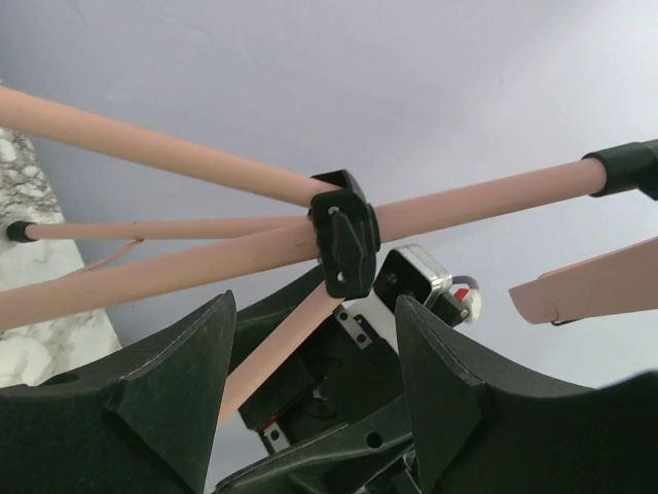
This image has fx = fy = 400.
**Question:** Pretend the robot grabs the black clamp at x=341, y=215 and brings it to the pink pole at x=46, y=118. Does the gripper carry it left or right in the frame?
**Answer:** Left

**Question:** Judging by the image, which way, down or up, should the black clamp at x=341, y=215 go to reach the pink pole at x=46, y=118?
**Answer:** Up

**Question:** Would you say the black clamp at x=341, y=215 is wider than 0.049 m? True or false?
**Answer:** False

